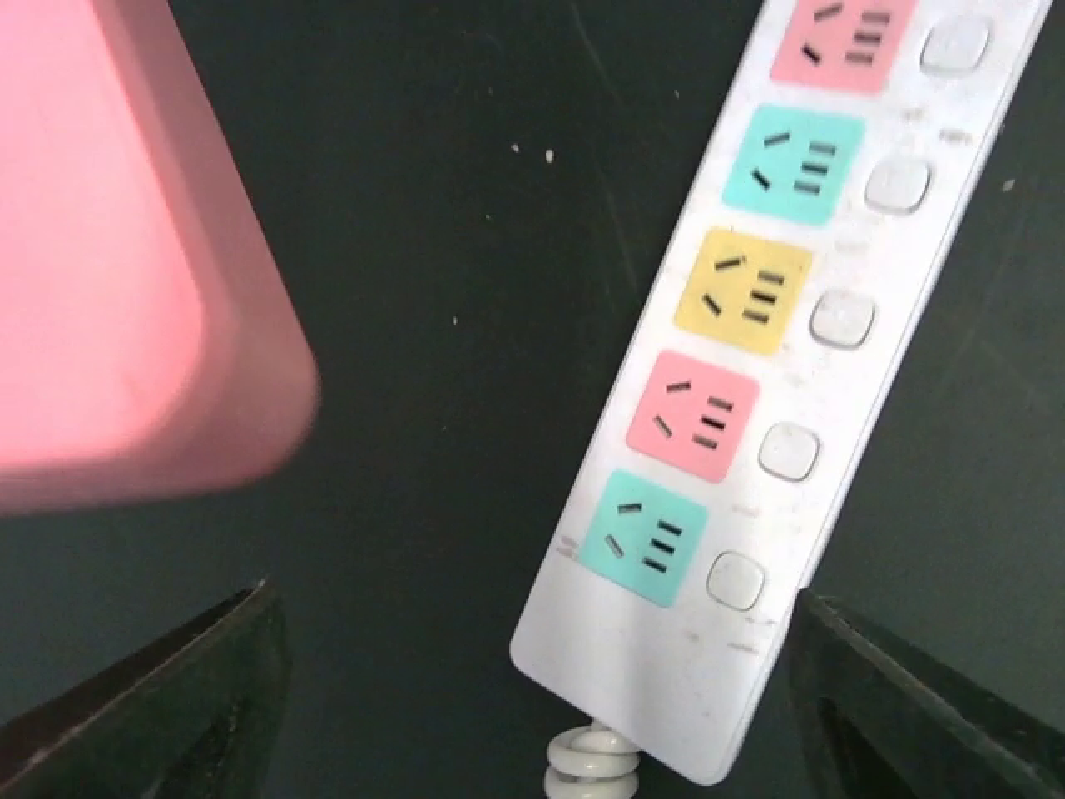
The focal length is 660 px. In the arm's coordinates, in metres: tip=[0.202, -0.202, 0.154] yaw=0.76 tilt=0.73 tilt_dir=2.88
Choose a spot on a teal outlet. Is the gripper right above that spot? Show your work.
Teal outlet: at (641, 541)
Going straight down, the gripper lands at: (706, 568)
Offset right in the picture: about -0.020 m
Offset up in the picture: about 0.008 m
Picture right, in the arm's axes = (cos(yaw), sin(yaw)) = (cos(0.76), sin(0.76)) = (0.725, 0.689)
Picture up, in the arm's axes = (-sin(yaw), cos(yaw)) = (-0.689, 0.725)
Move = offset right * picture right + offset up * picture up = -0.020 * (0.725, 0.689) + 0.008 * (-0.689, 0.725) = (-0.020, -0.008) m
Target = tip + move = (0.202, -0.202) + (-0.020, -0.008) = (0.182, -0.210) m
Length of the move = sqrt((-0.020)^2 + (-0.008)^2) = 0.022 m
Lined up (within 0.02 m)? 0.022 >= 0.02, so no
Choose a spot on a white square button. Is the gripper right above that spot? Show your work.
White square button: at (789, 450)
Going straight down, the gripper lands at: (706, 568)
Offset right in the picture: about 0.026 m
Offset up in the picture: about 0.036 m
Picture right, in the arm's axes = (cos(yaw), sin(yaw)) = (cos(0.76), sin(0.76)) = (0.725, 0.689)
Picture up, in the arm's axes = (-sin(yaw), cos(yaw)) = (-0.689, 0.725)
Move = offset right * picture right + offset up * picture up = 0.026 * (0.725, 0.689) + 0.036 * (-0.689, 0.725) = (-0.006, 0.044) m
Target = tip + move = (0.202, -0.202) + (-0.006, 0.044) = (0.196, -0.158) m
Length of the move = sqrt((-0.006)^2 + 0.044^2) = 0.044 m
Lined up (within 0.02 m)? 0.044 >= 0.02, so no
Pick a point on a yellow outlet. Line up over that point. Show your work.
Yellow outlet: at (744, 283)
Going straight down, the gripper lands at: (706, 568)
Offset right in the picture: about 0.015 m
Offset up in the picture: about 0.087 m
Picture right, in the arm's axes = (cos(yaw), sin(yaw)) = (cos(0.76), sin(0.76)) = (0.725, 0.689)
Picture up, in the arm's axes = (-sin(yaw), cos(yaw)) = (-0.689, 0.725)
Move = offset right * picture right + offset up * picture up = 0.015 * (0.725, 0.689) + 0.087 * (-0.689, 0.725) = (-0.049, 0.073) m
Target = tip + move = (0.202, -0.202) + (-0.049, 0.073) = (0.153, -0.129) m
Length of the move = sqrt((-0.049)^2 + 0.073^2) = 0.088 m
Lined up already (within 0.02 m)? 0.088 >= 0.02, so no
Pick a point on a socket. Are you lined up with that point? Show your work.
Socket: at (693, 411)
Going straight down, the gripper lands at: (706, 568)
Offset right in the picture: about -0.002 m
Offset up in the picture: about 0.049 m
Picture right, in the arm's axes = (cos(yaw), sin(yaw)) = (cos(0.76), sin(0.76)) = (0.725, 0.689)
Picture up, in the arm's axes = (-sin(yaw), cos(yaw)) = (-0.689, 0.725)
Move = offset right * picture right + offset up * picture up = -0.002 * (0.725, 0.689) + 0.049 * (-0.689, 0.725) = (-0.035, 0.034) m
Target = tip + move = (0.202, -0.202) + (-0.035, 0.034) = (0.167, -0.168) m
Length of the move = sqrt((-0.035)^2 + 0.034^2) = 0.049 m
Lined up (within 0.02 m)? 0.049 >= 0.02, so no
